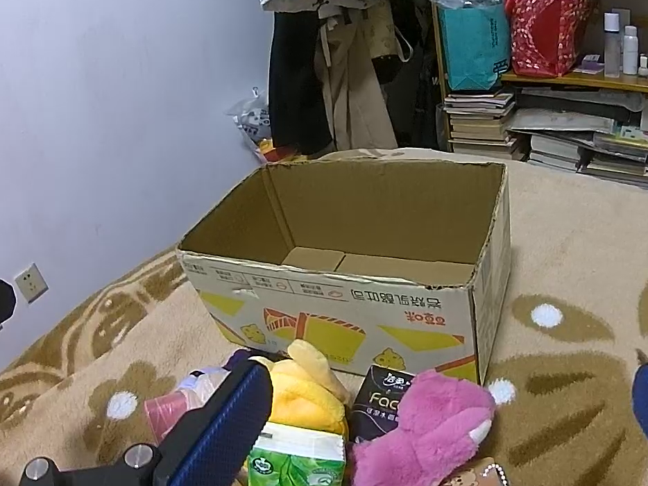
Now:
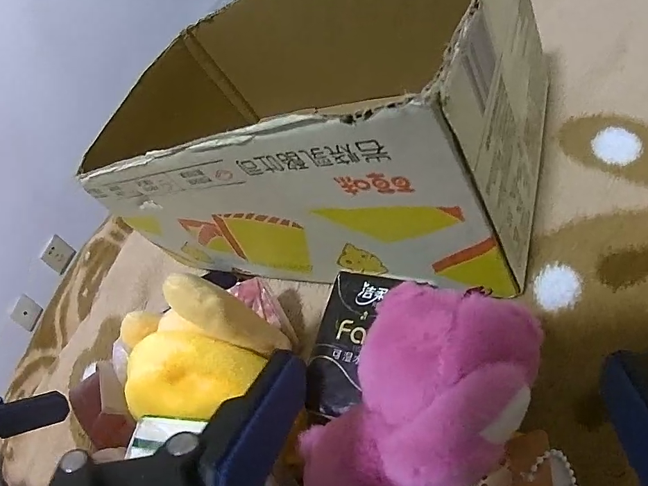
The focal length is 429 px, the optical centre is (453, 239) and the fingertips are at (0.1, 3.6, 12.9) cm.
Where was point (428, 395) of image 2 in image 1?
[443, 418]
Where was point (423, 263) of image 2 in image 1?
[430, 366]
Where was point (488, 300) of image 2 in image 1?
[472, 384]
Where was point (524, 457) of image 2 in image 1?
[481, 467]
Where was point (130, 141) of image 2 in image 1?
[214, 237]
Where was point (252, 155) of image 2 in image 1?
[365, 290]
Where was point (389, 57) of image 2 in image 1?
[410, 235]
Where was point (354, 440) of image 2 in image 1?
[397, 442]
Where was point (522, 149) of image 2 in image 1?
[492, 312]
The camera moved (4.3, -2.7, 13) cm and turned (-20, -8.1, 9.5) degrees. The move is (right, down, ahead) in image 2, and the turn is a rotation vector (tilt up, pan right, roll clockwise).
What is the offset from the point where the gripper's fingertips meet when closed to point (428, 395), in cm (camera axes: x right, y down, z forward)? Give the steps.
Match in image 1: (443, 418)
Lens distortion: too large to triangulate
Depth: about 10.5 cm
Right of the camera: about -0.6 cm
Down from the camera: about 4.0 cm
From the fingertips = (right, down, depth) - fingertips = (-0.6, 4.0, 10.5) - (0.1, 3.6, 12.9) = (-0.7, 0.4, -2.4) cm
If I closed now, would that point be between the fingertips? yes
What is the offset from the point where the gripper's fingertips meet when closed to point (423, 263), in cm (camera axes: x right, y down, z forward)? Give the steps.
Match in image 1: (430, 366)
Lens distortion: small
Corrected for the turn = (430, 366) rotated by (20, 8.1, -9.5) degrees = (499, 210)
Parallax in x = 499 - 423 = 76 px
Pixels from centre = 499 - 453 = 46 px
Depth = (focal length * move right - pixels from centre * move ahead) / parallax = (429 * 4.3 - 46 * 13) / 76 = (1844.7 - 598) / 76 = 1246.7 / 76 = 16.4 cm
Right of the camera = (x - centre x) * depth / focal length = (423 - 453) * 16.4 / 429 = -1.1 cm
Down from the camera = (y - centre y) * depth / focal length = (263 - 239) * 16.4 / 429 = 0.9 cm
From the fingertips = (right, down, depth) - fingertips = (-1.1, 0.9, 16.4) - (0.1, 3.6, 12.9) = (-1.2, -2.7, 3.5) cm
If I closed now, would that point be between the fingertips? no
